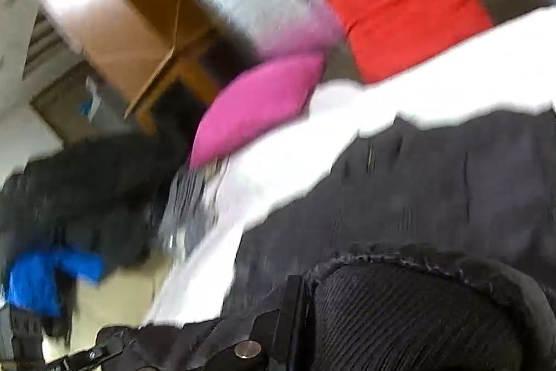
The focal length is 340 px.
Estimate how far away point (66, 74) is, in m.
3.706
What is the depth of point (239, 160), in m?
0.912
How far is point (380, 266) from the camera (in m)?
0.096
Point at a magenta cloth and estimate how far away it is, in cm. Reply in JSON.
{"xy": [267, 95], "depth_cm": 80.5}
